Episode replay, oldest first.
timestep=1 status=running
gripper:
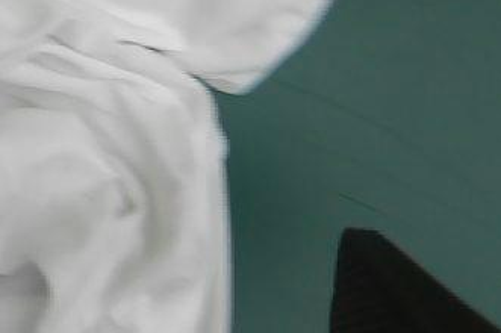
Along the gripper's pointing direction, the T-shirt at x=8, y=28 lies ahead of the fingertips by 12.8 cm.
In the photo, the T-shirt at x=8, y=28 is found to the left of the gripper.
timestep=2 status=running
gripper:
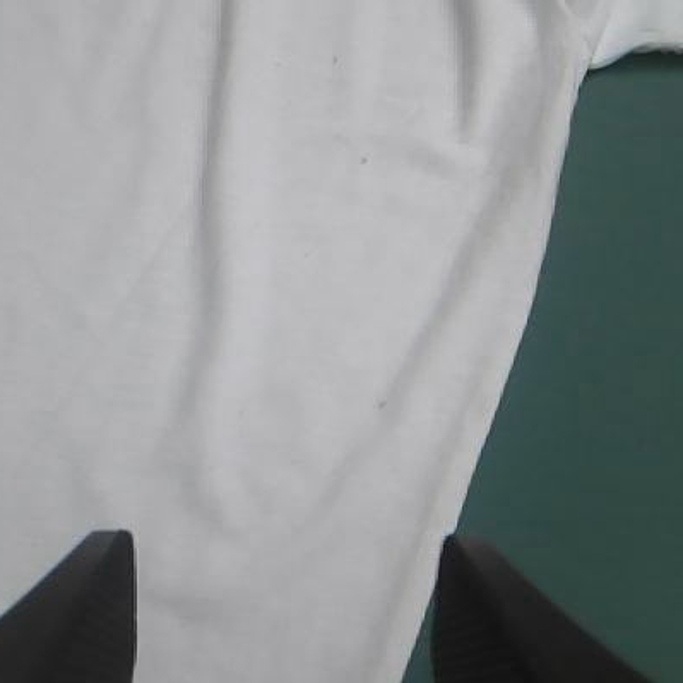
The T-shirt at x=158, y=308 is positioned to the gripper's left.
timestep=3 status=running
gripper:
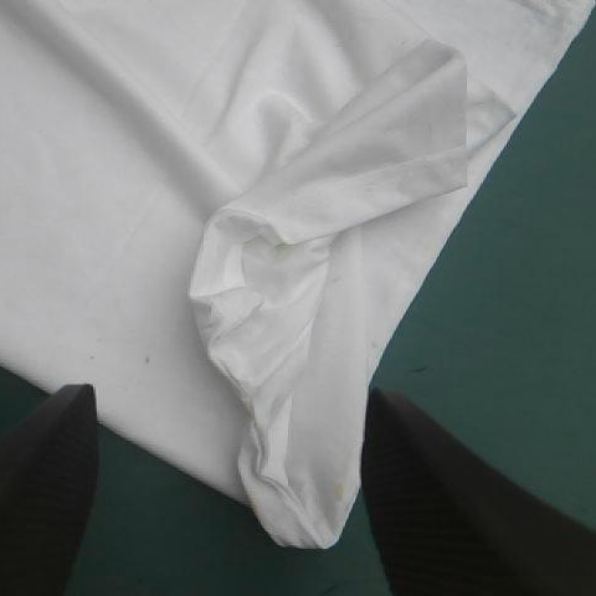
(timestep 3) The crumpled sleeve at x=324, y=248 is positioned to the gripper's right.
